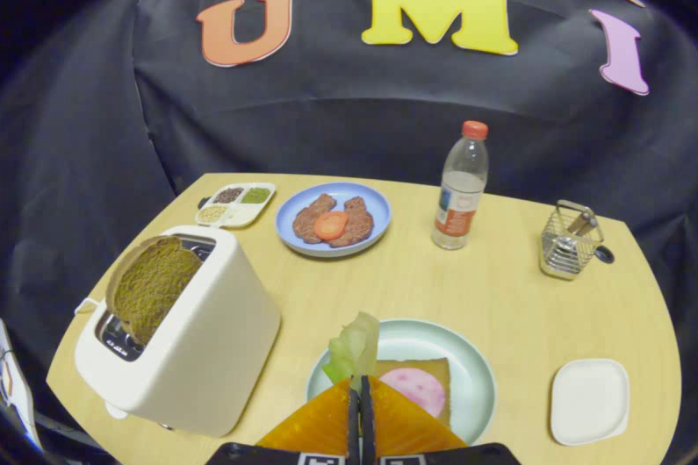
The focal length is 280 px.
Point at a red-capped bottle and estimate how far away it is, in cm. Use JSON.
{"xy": [466, 162], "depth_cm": 34.4}
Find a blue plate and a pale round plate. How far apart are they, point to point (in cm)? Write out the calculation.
Blue plate: pixel (341, 189), depth ≈ 56.5 cm
Pale round plate: pixel (412, 338), depth ≈ 33.0 cm
Gap across the image ≈ 29.4 cm
Depth gap = 56.5 − 33.0 = 23.5 cm
Distance = √(gap across the image² + depth gap²) = √(29.4² + 23.5²) = 37.6 cm
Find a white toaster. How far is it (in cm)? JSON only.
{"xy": [181, 380], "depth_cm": 16.8}
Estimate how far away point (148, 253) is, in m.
0.19
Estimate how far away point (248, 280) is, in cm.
26.2
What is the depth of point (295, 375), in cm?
31.3
